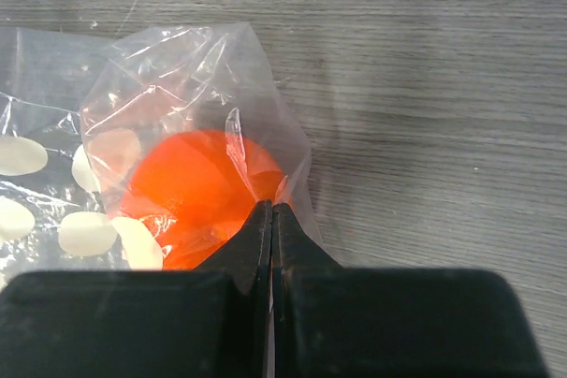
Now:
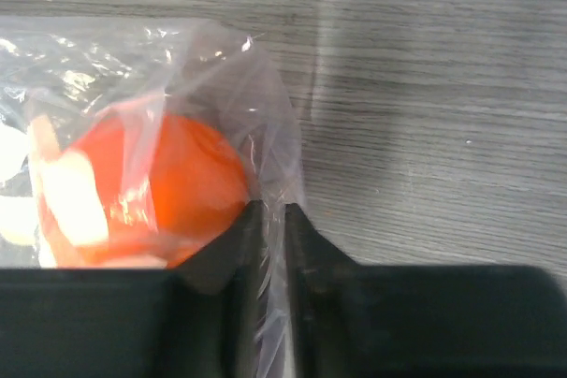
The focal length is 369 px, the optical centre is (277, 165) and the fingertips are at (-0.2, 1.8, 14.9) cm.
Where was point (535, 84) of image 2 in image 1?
[532, 118]
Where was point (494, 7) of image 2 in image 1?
[492, 53]
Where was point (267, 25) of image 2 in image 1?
[298, 68]
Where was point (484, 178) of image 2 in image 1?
[492, 201]
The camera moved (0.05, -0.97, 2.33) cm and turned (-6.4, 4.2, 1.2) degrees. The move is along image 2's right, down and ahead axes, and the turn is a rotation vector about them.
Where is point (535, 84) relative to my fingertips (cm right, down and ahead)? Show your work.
Same point in image 1: (532, 118)
Lens distortion: small
Corrected for the turn = (532, 118) rotated by (6.4, -4.2, -1.2) degrees = (497, 74)
Disparity in x = 497 - 535 = -38 px
Pixels from centre = 497 - 277 = 220 px
Depth = (focal length · move right - pixels from centre · move ahead) / disparity = (369 · 0.05 - 220 · 2.33) / (-38) = (18.45 - 512.6) / (-38) = -494.15 / (-38) = 13.0 cm
Right of the camera = (x - centre x) · depth / focal length = (535 - 277) · 13.0 / 369 = 9.1 cm
Down from the camera = (y - centre y) · depth / focal length = (84 - 165) · 13.0 / 369 = -2.9 cm
Offset = (right, down, depth) - fingertips = (9.1, -2.9, 13.0) - (-0.2, 1.8, 14.9) = (9.3, -4.7, -1.9) cm
Would closing now pinch that exact spot? no
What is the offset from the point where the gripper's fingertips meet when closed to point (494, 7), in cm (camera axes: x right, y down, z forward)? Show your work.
Same point in image 1: (492, 53)
Lens distortion: small
Corrected for the turn = (492, 53) rotated by (6.4, -4.2, -1.2) degrees = (462, 7)
Disparity in x = 462 - 494 = -32 px
Pixels from centre = 462 - 277 = 185 px
Depth = (focal length · move right - pixels from centre · move ahead) / disparity = (369 · 0.05 - 185 · 2.33) / (-32) = (18.45 - 431.05) / (-32) = -412.6 / (-32) = 12.9 cm
Right of the camera = (x - centre x) · depth / focal length = (494 - 277) · 12.9 / 369 = 7.6 cm
Down from the camera = (y - centre y) · depth / focal length = (7 - 165) · 12.9 / 369 = -5.5 cm
Offset = (right, down, depth) - fingertips = (7.6, -5.5, 12.9) - (-0.2, 1.8, 14.9) = (7.8, -7.3, -2.0) cm
Would closing now pinch that exact spot? no
